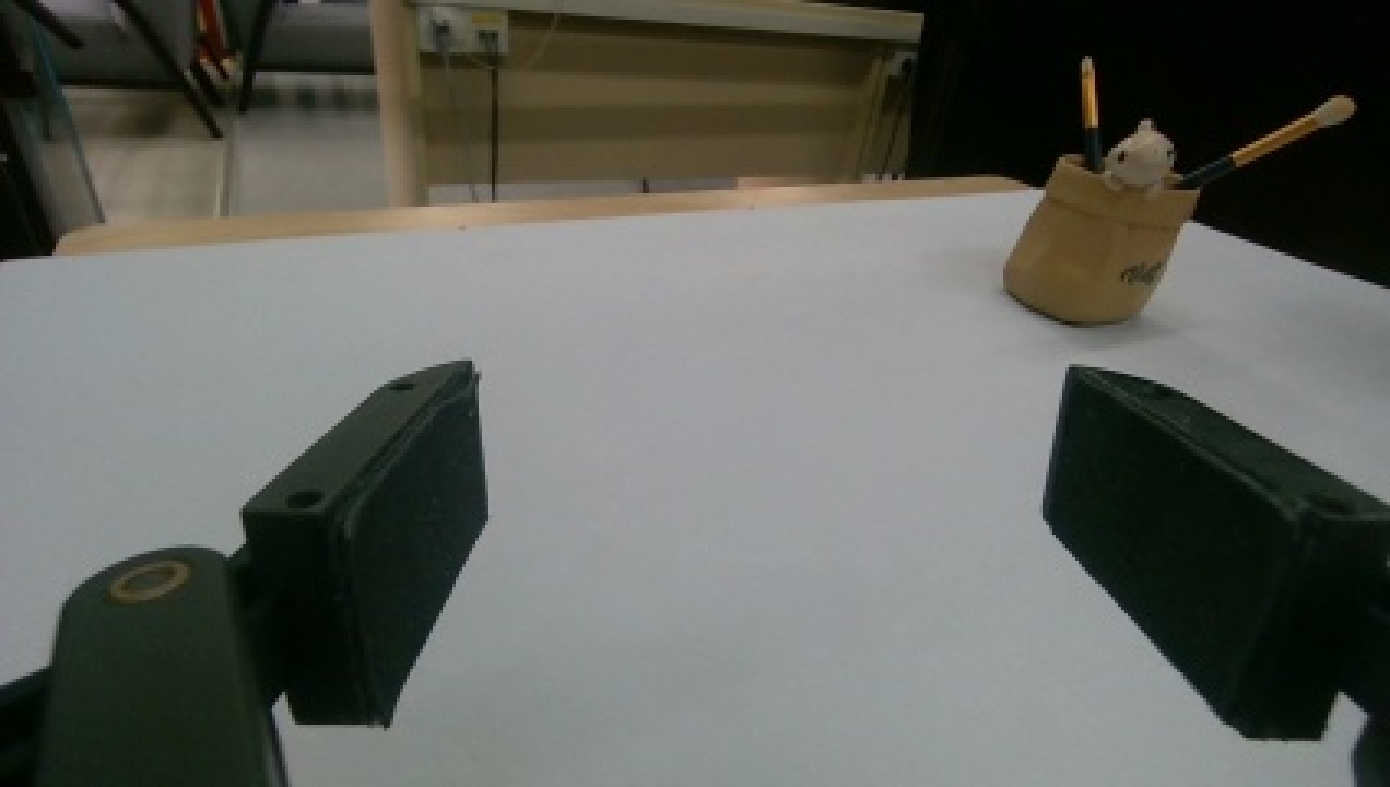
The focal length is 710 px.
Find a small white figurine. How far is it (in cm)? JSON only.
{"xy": [1142, 155], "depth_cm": 33.8}
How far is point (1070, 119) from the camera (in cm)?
123.6
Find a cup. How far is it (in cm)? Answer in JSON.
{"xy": [1093, 250], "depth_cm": 36.9}
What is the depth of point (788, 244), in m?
0.440
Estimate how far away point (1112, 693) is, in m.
0.185
